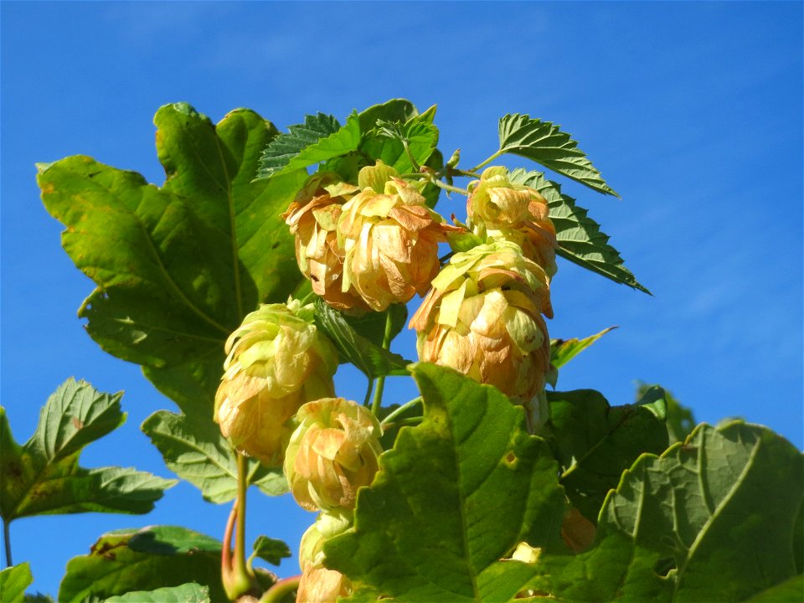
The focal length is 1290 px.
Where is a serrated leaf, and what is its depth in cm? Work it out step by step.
Location: (178, 239)
Opposite edges: (103, 347), (259, 115)
Size in pixels = sqrt((259 - 103)^2 + (347 - 115)^2) = 280 px
True size: about 7.1 cm
Distance = focal length * true size / size in pixels = 1290 * 7.1 / 280 = 32.7 cm
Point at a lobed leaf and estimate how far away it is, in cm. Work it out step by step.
Location: (205, 457)
Opposite edges: (143, 422), (279, 494)
Size in pixels = sqrt((279 - 143)^2 + (494 - 422)^2) = 154 px
True size: about 4.5 cm
Distance = focal length * true size / size in pixels = 1290 * 4.5 / 154 = 37.7 cm
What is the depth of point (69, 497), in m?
0.409
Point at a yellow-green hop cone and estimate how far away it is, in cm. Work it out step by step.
Location: (491, 323)
Opposite edges: (459, 253), (536, 429)
Size in pixels = sqrt((536 - 459)^2 + (429 - 253)^2) = 192 px
True size: about 3.7 cm
Distance = focal length * true size / size in pixels = 1290 * 3.7 / 192 = 24.9 cm
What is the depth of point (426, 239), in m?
0.263
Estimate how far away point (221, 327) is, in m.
0.341
